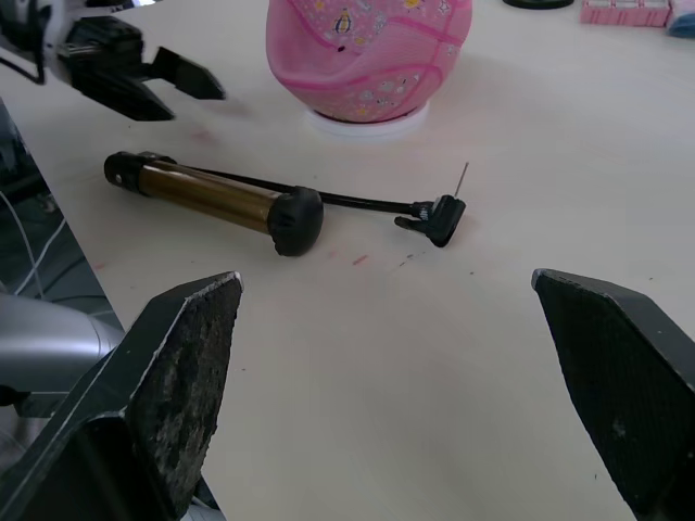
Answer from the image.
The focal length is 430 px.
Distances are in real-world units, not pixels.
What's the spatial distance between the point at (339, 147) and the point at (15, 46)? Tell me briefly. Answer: 10.2in
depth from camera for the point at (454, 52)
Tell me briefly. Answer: Around 12.8in.
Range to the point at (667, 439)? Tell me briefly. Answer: The point at (667, 439) sits about 2.4in away.
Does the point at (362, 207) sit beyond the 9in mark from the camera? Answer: yes
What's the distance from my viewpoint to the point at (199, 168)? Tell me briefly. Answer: That's 14.5in.
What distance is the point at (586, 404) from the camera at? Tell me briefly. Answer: Estimated at 3.2in.
